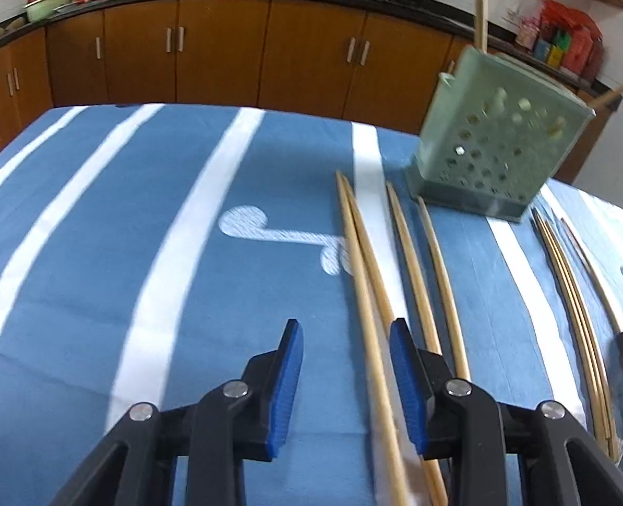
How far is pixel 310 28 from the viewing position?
1.050 m

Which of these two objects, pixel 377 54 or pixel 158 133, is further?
pixel 377 54

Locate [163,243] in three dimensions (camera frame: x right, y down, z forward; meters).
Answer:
(-0.101, -0.006, 0.203)

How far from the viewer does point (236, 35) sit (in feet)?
3.469

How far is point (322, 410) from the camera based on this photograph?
14.6cm

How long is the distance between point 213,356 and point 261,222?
0.106 metres

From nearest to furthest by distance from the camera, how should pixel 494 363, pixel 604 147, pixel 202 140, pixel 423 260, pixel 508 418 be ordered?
pixel 508 418 → pixel 494 363 → pixel 423 260 → pixel 202 140 → pixel 604 147

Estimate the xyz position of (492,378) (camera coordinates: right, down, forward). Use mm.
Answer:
(109, 79, 164)

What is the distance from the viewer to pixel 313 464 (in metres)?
0.126

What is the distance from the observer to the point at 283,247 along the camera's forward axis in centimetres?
21.6

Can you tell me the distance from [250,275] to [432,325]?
0.116m

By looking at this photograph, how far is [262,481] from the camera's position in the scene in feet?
0.386

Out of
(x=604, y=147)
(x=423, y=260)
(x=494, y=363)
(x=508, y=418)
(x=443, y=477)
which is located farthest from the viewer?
(x=604, y=147)

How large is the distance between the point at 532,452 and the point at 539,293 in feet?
0.697

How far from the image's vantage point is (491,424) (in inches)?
2.31

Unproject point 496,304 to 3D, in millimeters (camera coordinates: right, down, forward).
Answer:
(134, 39, 205)

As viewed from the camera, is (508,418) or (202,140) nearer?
(508,418)

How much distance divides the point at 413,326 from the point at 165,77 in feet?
4.805

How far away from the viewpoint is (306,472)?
0.123 metres

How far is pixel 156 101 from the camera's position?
124.6 centimetres

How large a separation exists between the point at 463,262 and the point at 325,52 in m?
1.222

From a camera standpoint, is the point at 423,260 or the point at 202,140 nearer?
the point at 423,260

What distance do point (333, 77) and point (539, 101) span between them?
1.210 m
